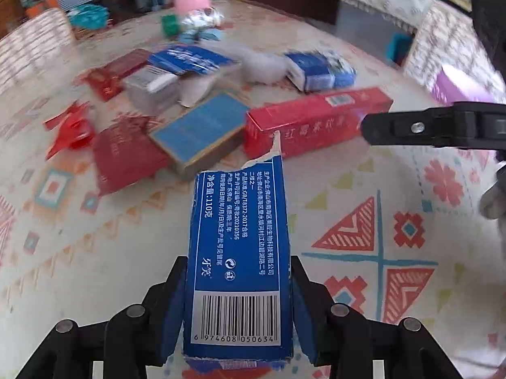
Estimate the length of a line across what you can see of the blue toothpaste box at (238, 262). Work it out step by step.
Physical size ≈ 4.6 cm
Edges: (187, 264), (290, 260)
Size in the image = √((290 − 187)² + (264 − 260)²) = 103 px
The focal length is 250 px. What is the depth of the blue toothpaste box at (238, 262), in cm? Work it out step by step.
Distance from the camera = focal length × physical size ÷ size in the image = 250 × 4.6 ÷ 103 = 11.2 cm
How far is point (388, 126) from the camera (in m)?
0.114
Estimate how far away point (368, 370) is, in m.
0.049
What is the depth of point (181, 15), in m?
0.322
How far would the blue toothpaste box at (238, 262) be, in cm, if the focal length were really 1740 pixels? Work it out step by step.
Distance from the camera = focal length × physical size ÷ size in the image = 1740 × 4.6 ÷ 103 = 77.7 cm
